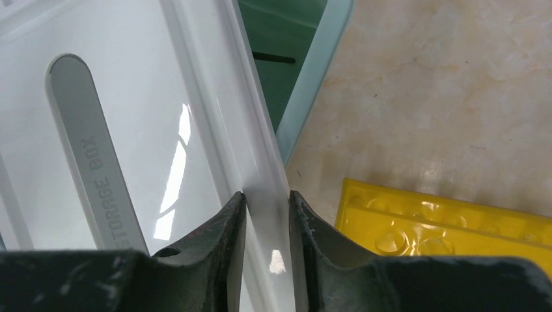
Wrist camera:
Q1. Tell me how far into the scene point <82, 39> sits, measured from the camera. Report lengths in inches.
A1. 6.3

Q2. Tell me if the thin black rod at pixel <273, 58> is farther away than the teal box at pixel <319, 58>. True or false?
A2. True

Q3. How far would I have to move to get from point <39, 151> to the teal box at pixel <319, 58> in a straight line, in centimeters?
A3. 18.3

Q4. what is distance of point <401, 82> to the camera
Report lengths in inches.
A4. 10.5

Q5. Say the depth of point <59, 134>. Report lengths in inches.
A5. 6.8

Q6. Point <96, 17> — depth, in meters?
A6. 0.155

